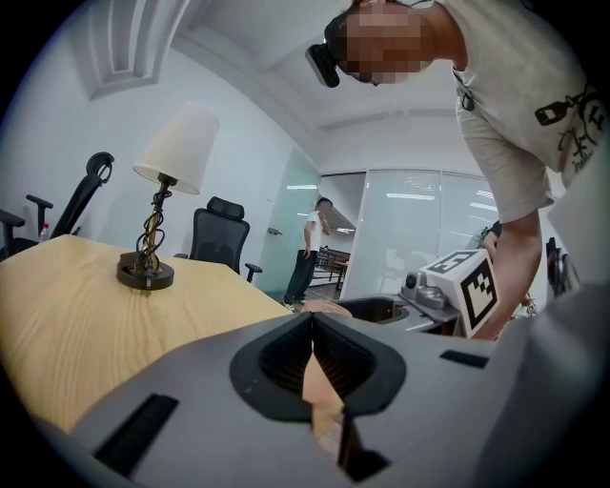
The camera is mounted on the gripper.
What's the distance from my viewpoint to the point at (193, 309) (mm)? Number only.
200
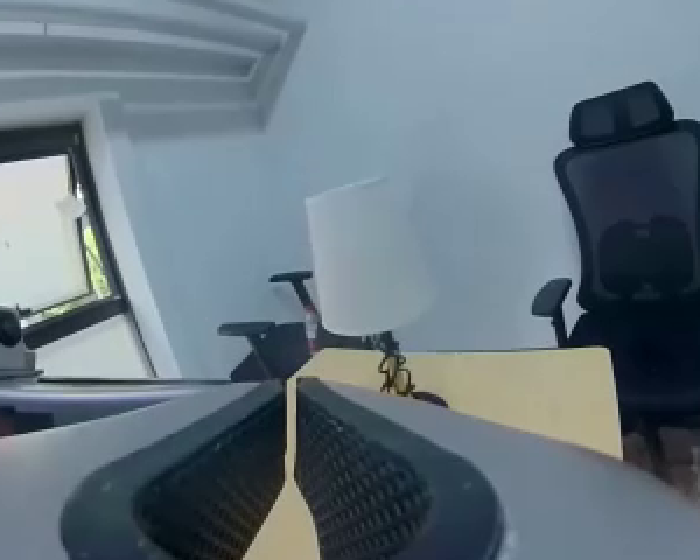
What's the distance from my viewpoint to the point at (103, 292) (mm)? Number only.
1504
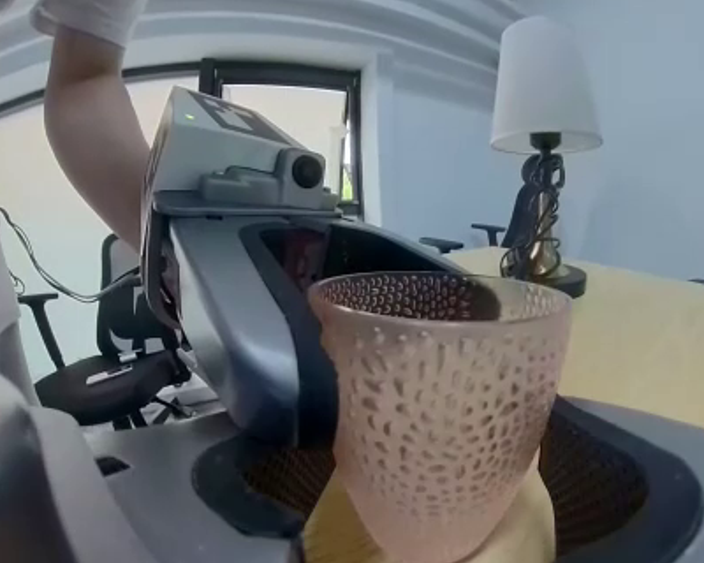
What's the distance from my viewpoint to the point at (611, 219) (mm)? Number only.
940
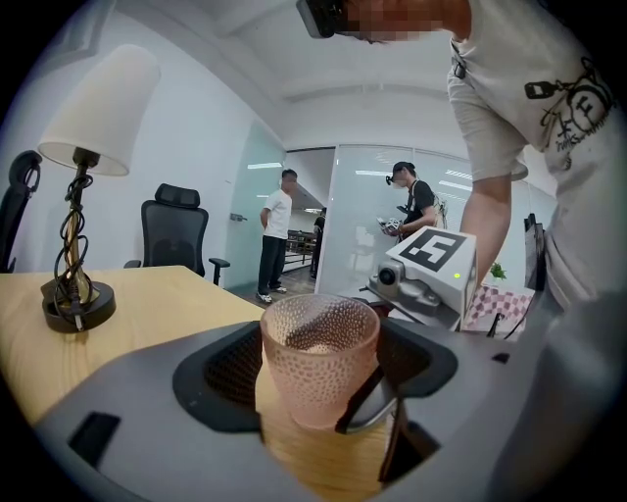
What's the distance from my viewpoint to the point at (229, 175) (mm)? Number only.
1433
